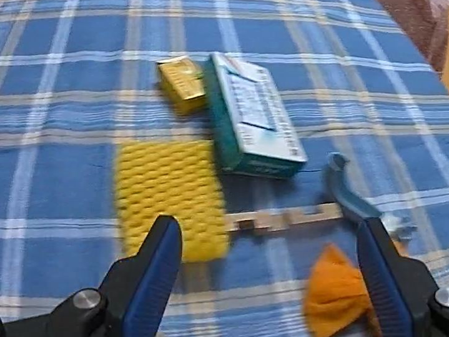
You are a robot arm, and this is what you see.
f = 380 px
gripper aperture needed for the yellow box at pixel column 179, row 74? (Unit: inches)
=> Looks like 1.1 inches.
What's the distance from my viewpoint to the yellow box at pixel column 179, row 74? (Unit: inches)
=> Maybe 10.5 inches.
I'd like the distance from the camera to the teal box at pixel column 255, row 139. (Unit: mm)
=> 222 millimeters.
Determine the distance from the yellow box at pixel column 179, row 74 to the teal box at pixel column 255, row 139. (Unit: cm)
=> It comes to 8.4 centimeters.
